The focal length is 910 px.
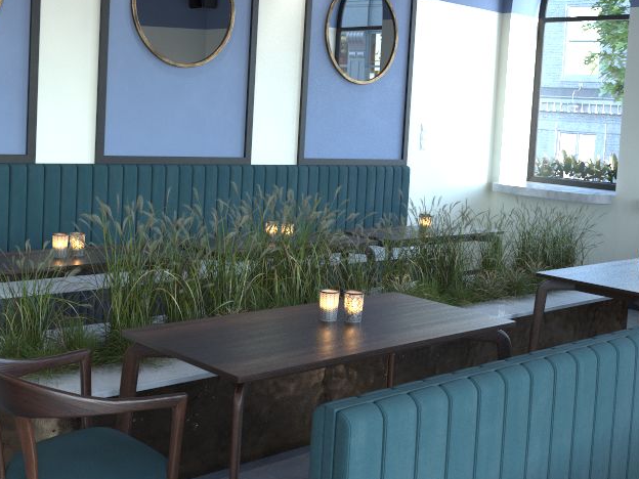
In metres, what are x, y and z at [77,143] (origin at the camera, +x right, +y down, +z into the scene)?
(-1.59, -0.63, 6.04)

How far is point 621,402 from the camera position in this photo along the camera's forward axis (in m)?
2.69

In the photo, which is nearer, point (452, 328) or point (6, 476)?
point (6, 476)

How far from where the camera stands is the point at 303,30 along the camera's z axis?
7186mm

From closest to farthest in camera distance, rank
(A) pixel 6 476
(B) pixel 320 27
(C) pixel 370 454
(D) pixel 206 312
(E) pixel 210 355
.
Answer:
1. (C) pixel 370 454
2. (A) pixel 6 476
3. (E) pixel 210 355
4. (D) pixel 206 312
5. (B) pixel 320 27

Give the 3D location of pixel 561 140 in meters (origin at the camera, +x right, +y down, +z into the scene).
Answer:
(2.44, -1.00, 9.02)

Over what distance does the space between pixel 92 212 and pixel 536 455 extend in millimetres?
4305

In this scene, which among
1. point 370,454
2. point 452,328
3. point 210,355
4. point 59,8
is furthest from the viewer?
point 59,8

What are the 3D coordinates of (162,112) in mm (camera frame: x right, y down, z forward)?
(-1108, -902, 6433)

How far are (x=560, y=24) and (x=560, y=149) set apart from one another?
1271mm

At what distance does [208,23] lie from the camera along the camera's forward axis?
6.56 meters

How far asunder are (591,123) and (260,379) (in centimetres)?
655

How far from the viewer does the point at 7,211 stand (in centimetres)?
571

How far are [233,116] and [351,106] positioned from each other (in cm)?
124

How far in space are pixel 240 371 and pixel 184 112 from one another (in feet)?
13.0

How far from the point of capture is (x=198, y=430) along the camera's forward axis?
154 inches

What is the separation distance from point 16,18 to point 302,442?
3.20 meters

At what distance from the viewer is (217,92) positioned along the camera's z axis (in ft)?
22.1

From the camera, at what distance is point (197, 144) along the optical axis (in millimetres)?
6667

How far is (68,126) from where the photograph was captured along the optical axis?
19.6 ft

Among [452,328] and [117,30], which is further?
[117,30]

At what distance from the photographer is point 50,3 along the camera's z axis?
577 cm

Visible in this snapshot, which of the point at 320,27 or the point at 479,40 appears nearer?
the point at 320,27
